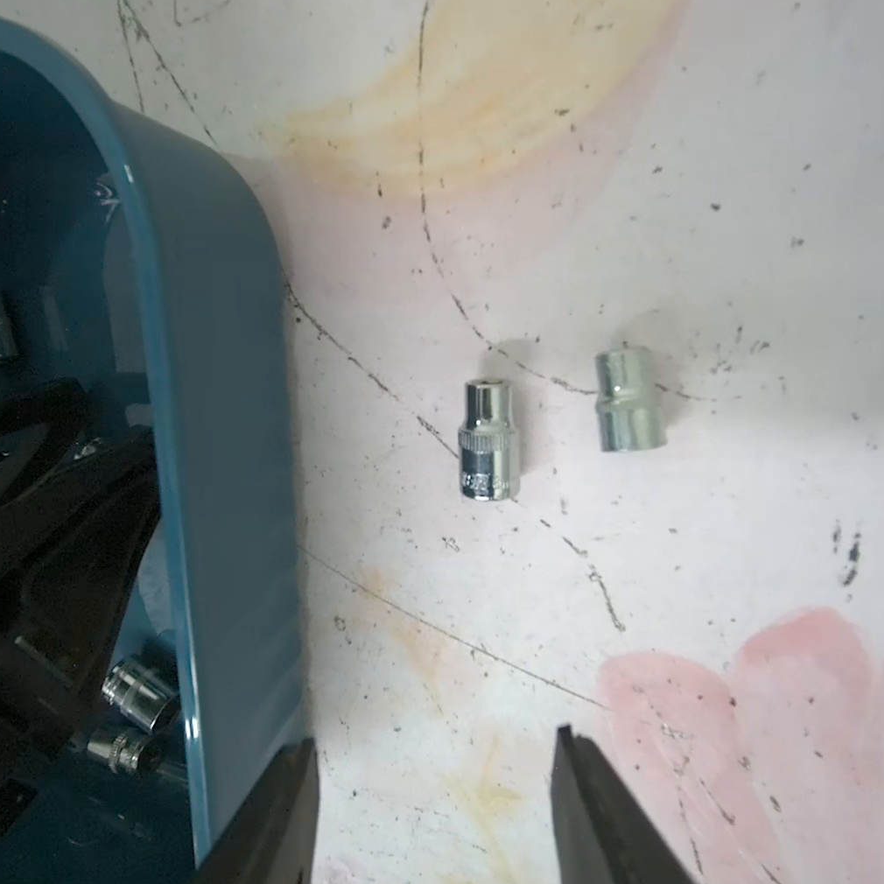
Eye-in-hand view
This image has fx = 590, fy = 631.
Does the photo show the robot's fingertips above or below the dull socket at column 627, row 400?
Below.

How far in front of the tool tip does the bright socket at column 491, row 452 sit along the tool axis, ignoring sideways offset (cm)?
~7 cm.

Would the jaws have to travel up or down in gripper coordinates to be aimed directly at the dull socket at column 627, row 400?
Up.

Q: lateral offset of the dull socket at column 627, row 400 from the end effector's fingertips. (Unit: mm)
Right: 46 mm.

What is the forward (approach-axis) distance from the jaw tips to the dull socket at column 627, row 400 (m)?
~0.07 m.

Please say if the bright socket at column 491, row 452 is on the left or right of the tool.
Right.

